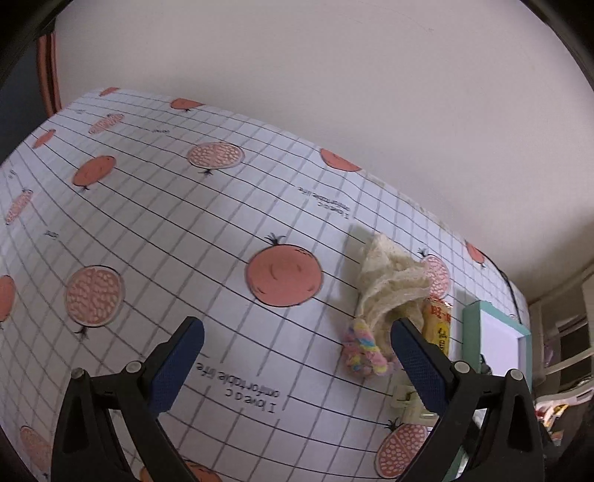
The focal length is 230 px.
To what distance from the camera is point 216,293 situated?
178 millimetres

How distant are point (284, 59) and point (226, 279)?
330 millimetres

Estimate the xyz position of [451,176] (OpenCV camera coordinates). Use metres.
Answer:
(0.257, -0.127, 0.299)

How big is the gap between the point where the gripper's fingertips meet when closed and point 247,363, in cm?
6.7

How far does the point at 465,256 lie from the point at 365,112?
0.914ft

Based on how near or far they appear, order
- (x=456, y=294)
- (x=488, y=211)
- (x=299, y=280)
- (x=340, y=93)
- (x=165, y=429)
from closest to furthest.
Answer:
(x=165, y=429) → (x=299, y=280) → (x=456, y=294) → (x=340, y=93) → (x=488, y=211)

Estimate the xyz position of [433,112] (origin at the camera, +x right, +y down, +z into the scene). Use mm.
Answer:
(199, -204, 240)

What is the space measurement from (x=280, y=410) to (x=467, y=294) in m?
0.291

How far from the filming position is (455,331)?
22.3 cm

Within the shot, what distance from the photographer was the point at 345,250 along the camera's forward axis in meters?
0.234

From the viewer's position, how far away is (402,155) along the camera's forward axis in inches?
12.34

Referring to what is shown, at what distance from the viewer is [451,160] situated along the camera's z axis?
280mm

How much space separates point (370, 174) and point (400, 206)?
6.7 centimetres

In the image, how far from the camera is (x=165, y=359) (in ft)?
0.222

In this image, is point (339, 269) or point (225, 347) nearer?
point (225, 347)

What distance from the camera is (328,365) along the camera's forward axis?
17.2 centimetres

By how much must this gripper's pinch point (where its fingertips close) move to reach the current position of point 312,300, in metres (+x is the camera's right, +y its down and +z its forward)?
(0.015, 0.006, 0.067)

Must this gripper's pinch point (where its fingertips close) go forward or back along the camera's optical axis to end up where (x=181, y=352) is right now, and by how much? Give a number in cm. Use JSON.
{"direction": "back", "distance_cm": 5.1}

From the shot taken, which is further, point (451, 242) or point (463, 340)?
point (451, 242)

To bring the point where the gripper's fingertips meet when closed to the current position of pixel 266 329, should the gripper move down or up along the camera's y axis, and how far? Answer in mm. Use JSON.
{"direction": "down", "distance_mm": 26}

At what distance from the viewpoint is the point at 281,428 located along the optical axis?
0.448ft

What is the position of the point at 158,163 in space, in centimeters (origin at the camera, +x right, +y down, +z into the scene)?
(-17.0, -11.1, 22.9)

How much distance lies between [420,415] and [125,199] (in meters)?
0.361

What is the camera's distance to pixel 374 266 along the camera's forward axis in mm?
195

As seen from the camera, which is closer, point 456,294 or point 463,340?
point 463,340

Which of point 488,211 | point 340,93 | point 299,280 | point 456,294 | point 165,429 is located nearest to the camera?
point 165,429

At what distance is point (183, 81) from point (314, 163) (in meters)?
0.332
